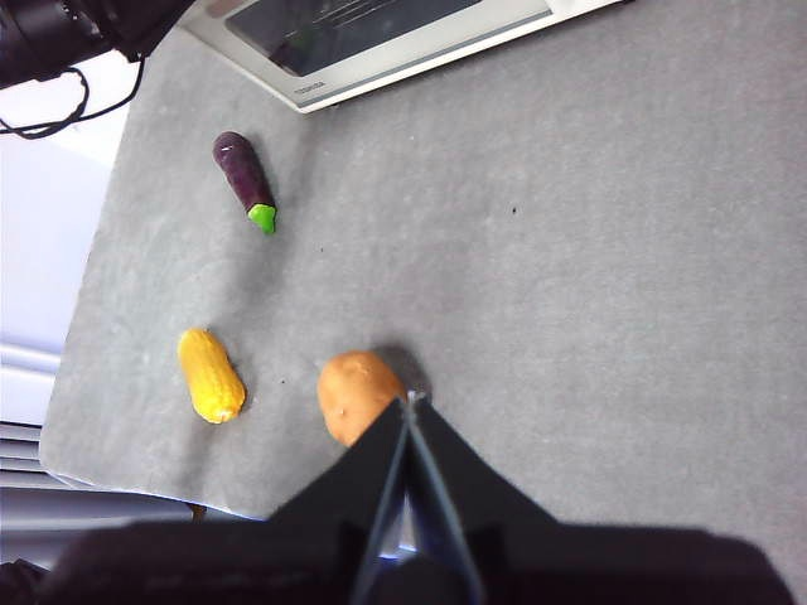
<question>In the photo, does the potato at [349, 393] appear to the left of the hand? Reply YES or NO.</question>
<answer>YES</answer>
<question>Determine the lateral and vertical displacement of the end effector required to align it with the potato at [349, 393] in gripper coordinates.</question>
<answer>left: 0.048 m, down: 0.146 m</answer>
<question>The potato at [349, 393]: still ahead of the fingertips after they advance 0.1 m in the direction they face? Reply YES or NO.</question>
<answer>YES</answer>
